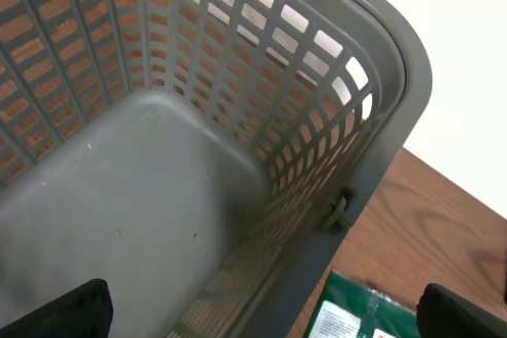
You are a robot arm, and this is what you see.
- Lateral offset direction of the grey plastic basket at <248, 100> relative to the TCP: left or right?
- My answer: left.
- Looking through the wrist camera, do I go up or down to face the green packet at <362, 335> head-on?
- Should be down.
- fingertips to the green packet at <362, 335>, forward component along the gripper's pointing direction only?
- Still 8.2 in.
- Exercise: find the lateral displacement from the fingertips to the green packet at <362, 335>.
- About 4.6 in to the right.
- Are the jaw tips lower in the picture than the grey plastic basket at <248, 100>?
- Yes.
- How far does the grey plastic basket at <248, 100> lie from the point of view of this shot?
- About 14.9 in from the camera.
